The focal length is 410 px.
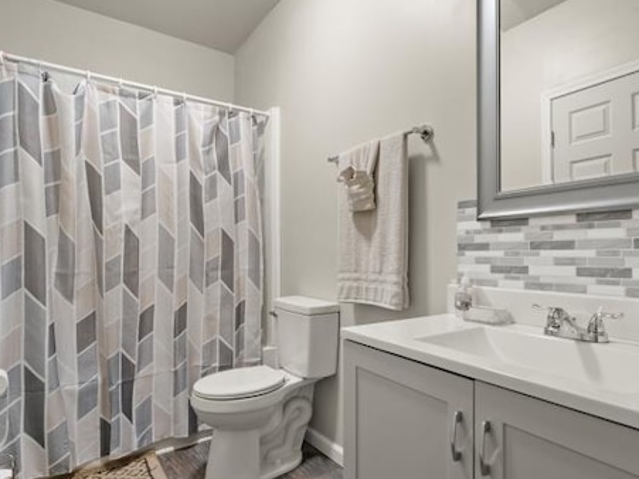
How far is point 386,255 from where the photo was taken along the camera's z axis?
1.58 meters

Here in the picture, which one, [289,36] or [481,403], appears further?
[289,36]

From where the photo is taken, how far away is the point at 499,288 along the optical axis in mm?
1240

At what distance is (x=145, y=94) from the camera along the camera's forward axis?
2.21 meters

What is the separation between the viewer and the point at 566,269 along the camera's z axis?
108 centimetres

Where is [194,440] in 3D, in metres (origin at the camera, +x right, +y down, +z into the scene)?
(-0.67, 1.09, 2.27)

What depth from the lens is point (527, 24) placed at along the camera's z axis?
1.20 m

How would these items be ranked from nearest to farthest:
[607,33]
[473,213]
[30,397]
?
[607,33] → [473,213] → [30,397]

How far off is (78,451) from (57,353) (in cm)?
46

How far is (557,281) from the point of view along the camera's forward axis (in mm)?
1095

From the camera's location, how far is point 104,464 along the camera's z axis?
6.72 feet

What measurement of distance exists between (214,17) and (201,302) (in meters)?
1.80

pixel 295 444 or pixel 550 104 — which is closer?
pixel 550 104

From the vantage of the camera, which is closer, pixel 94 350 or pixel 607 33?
pixel 607 33

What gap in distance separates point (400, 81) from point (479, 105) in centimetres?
44

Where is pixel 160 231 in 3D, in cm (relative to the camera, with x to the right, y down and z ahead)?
(-80, -4, 219)

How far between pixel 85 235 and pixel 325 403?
1.40 meters

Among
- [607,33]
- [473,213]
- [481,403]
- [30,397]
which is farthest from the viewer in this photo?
[30,397]

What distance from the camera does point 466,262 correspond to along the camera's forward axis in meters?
1.34

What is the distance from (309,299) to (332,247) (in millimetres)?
312

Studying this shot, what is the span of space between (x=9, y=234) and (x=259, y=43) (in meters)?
1.82

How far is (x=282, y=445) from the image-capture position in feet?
6.43

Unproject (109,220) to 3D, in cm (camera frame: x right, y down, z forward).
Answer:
(-100, -9, 208)
